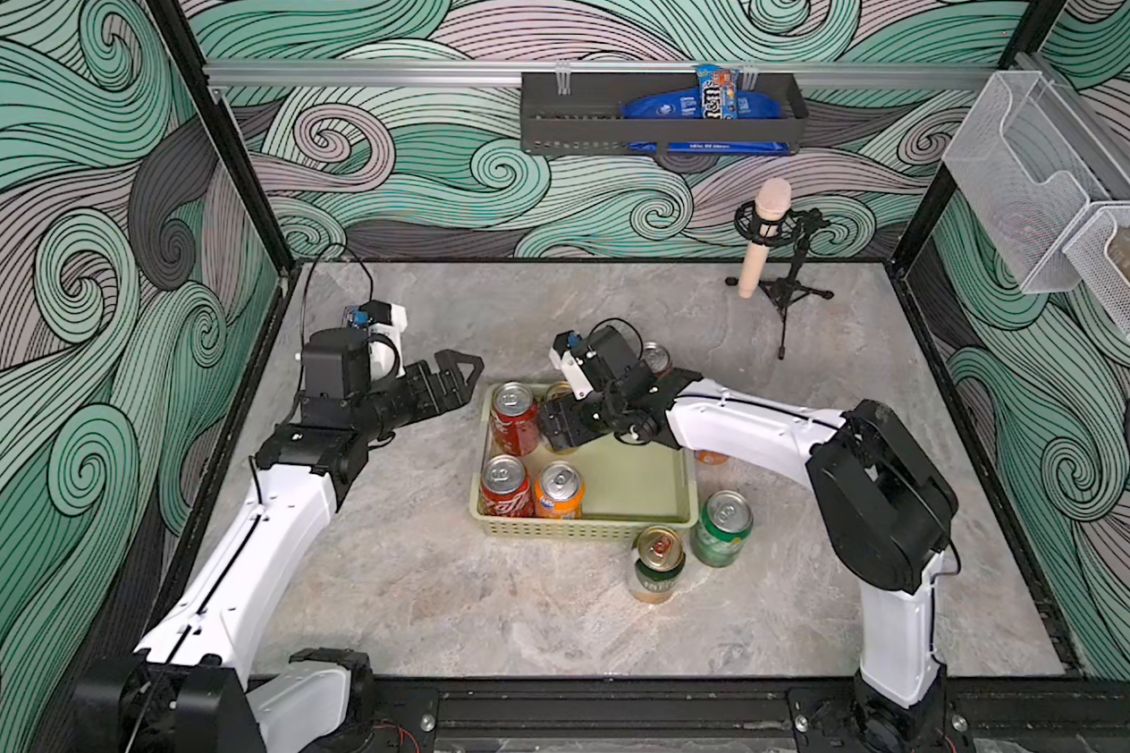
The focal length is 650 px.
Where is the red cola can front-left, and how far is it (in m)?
(506, 478), 0.830 m
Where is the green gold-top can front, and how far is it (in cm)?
(660, 552), 77.2 cm
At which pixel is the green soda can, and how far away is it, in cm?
(721, 537), 79.2 cm
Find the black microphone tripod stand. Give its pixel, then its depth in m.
(787, 238), 0.949 m
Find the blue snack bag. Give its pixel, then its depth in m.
(755, 105), 0.939 m
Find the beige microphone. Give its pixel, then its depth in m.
(775, 196), 0.917 m
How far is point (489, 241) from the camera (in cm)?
123.4
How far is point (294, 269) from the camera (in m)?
1.253
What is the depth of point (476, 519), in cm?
83.6
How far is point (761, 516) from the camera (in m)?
0.910
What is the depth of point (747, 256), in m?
1.025
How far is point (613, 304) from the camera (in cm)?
117.5
